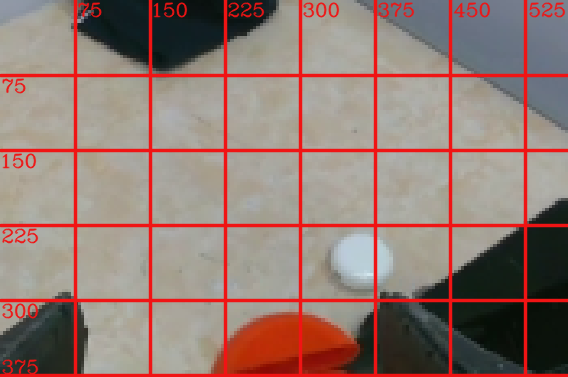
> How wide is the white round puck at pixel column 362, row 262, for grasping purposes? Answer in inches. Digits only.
2
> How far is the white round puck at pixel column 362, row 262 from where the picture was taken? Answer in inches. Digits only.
20
